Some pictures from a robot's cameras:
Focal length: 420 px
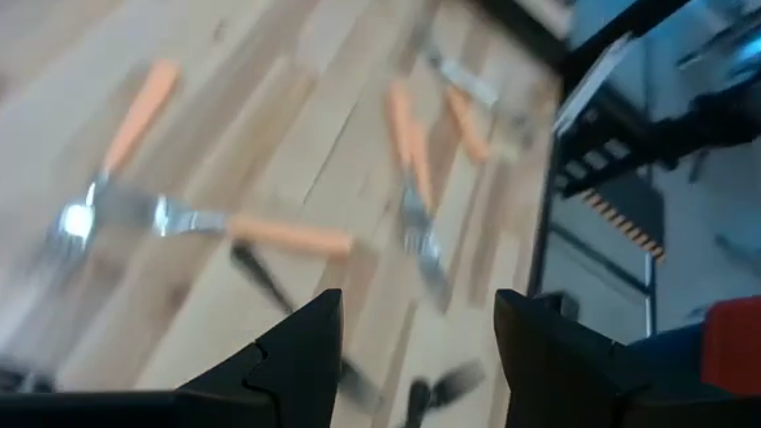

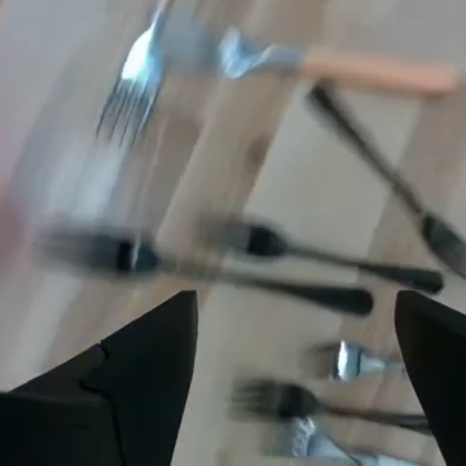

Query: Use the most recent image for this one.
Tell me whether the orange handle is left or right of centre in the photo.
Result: right
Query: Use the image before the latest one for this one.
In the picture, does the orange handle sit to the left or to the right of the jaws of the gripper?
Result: left
